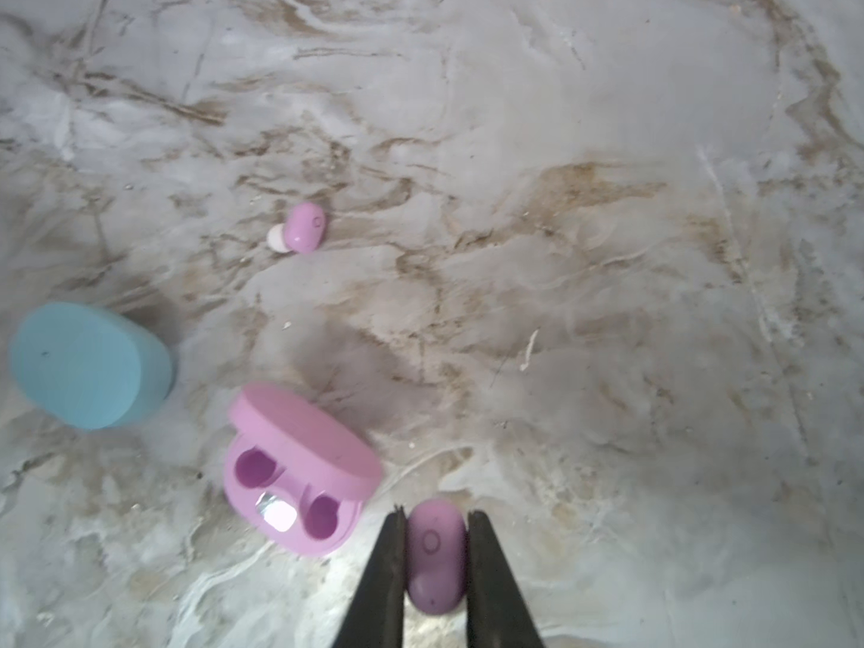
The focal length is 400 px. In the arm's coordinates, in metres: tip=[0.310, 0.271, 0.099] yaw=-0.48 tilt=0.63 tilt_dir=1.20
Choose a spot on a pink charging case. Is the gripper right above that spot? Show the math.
Pink charging case: at (300, 469)
Where the gripper would land: (432, 534)
Error right in the image ~ -0.044 m
Error up in the image ~ 0.007 m
Image right, in the arm's axes = (cos(yaw), sin(yaw)) = (cos(-0.48), sin(-0.48)) = (0.887, -0.462)
Image up, in the arm's axes = (-sin(yaw), cos(yaw)) = (0.462, 0.887)
Move = error right * image right + error up * image up = -0.044 * (0.887, -0.462) + 0.007 * (0.462, 0.887) = (-0.036, 0.027) m
Target = tip + move = (0.310, 0.271) + (-0.036, 0.027) = (0.274, 0.298) m
Distance to move = sqrt((-0.036)**2 + 0.027**2) = 0.045 m
Lined up (within 0.02 m)? 0.045 >= 0.02, so no
